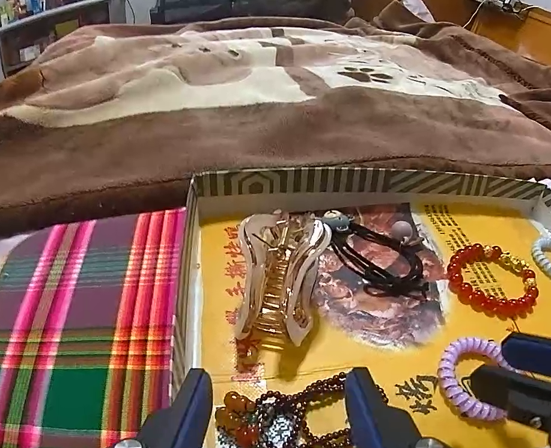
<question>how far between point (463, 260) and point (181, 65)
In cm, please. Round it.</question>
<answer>Around 65 cm, point to point.</answer>
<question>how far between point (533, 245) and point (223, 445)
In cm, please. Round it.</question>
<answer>Around 28 cm, point to point.</answer>
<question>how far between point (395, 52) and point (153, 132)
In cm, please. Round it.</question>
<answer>Around 99 cm, point to point.</answer>
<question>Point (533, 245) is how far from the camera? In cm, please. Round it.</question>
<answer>Somewhere near 26 cm.</answer>
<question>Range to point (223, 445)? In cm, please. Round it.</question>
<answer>14 cm or so.</answer>
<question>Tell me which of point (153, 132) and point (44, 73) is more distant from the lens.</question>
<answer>point (44, 73)</answer>
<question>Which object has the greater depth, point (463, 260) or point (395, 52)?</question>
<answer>Point (395, 52), by depth.</answer>
